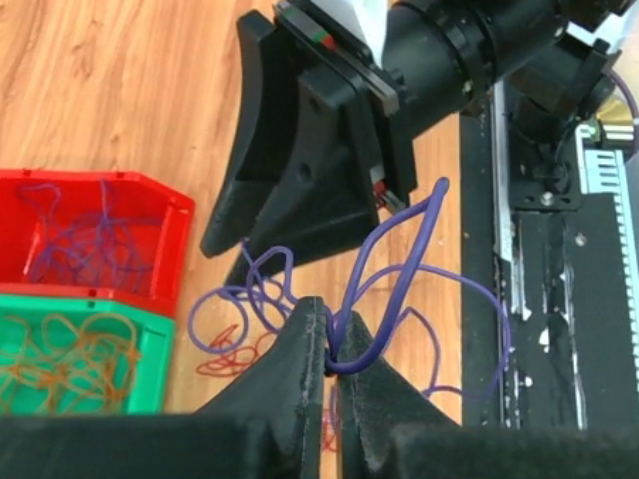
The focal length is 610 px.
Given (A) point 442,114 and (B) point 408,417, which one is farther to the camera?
(A) point 442,114

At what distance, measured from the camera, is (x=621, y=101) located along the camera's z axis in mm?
633

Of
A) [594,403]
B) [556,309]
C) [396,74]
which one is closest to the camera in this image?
[396,74]

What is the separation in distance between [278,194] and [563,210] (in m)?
0.417

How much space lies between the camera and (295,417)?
3.18 inches

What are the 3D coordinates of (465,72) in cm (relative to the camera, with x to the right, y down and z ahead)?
(6.5, -7.4, 27.2)

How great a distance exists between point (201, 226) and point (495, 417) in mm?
334

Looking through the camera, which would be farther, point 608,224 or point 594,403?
point 608,224

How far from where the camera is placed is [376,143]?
0.832 feet

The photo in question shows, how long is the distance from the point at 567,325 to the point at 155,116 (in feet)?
1.563

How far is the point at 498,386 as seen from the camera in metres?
0.546

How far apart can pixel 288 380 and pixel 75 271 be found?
1.840ft

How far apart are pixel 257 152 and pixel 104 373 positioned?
1.162 feet

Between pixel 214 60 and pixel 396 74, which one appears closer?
pixel 396 74

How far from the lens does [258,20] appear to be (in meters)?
0.257

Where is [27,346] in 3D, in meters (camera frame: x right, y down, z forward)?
(-0.264, 0.097, 0.557)

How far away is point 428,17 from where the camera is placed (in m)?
0.267

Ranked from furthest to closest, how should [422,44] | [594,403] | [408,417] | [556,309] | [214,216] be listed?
1. [556,309]
2. [594,403]
3. [214,216]
4. [422,44]
5. [408,417]

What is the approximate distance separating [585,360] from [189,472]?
57.6 centimetres

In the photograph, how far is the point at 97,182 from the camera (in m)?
0.562

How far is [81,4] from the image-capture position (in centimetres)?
74.5

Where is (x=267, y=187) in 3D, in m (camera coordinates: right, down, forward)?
(-0.026, -0.025, 0.301)

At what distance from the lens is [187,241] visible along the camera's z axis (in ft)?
1.928
